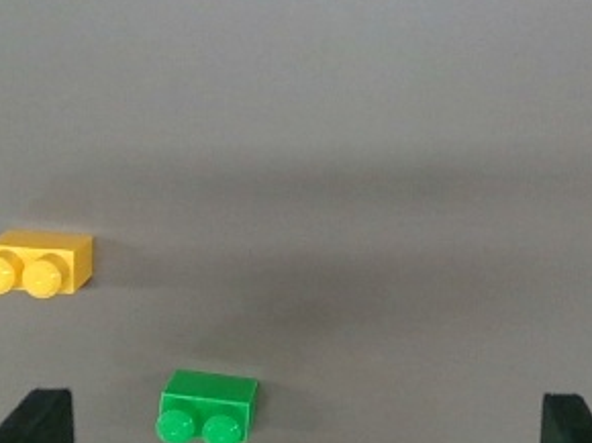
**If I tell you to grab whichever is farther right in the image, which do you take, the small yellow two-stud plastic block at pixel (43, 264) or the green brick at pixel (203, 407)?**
The green brick

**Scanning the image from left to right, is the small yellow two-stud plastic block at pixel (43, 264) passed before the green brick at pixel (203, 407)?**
Yes

